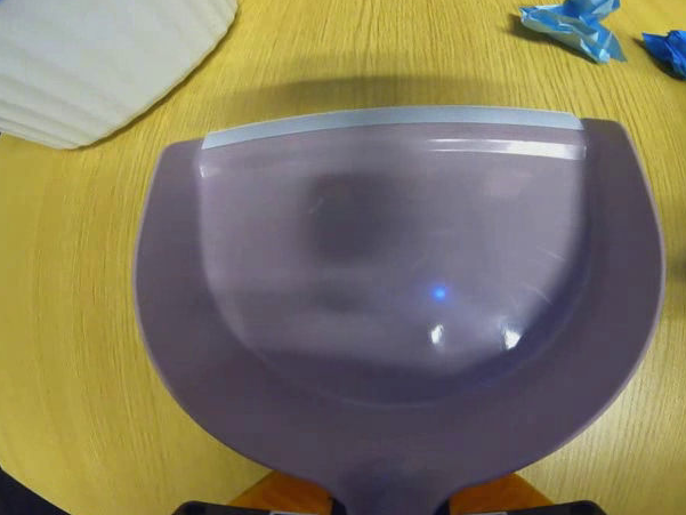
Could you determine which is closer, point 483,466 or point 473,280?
point 483,466

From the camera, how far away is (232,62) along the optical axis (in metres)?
0.181

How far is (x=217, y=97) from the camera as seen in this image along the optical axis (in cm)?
17.7

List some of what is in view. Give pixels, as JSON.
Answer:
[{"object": "white ribbed bin", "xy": [82, 32]}]

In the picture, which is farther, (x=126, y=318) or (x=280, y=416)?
(x=126, y=318)

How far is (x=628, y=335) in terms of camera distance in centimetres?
9.4

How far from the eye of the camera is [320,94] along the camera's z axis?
6.58 inches

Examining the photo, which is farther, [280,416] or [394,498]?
[280,416]

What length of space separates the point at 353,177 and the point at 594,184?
0.341ft

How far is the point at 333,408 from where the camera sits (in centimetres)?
12.8

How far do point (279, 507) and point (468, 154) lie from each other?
0.517 feet

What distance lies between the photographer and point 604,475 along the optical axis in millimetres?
112

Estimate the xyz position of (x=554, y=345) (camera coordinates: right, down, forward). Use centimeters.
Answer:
(8.0, 3.7, 11.9)

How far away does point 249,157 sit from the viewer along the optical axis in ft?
0.516

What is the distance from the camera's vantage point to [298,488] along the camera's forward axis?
89 mm

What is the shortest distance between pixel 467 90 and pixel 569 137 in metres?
0.056

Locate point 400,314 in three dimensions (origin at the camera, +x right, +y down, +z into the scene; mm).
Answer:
(22, 25, 138)

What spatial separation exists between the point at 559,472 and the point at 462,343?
0.090 metres
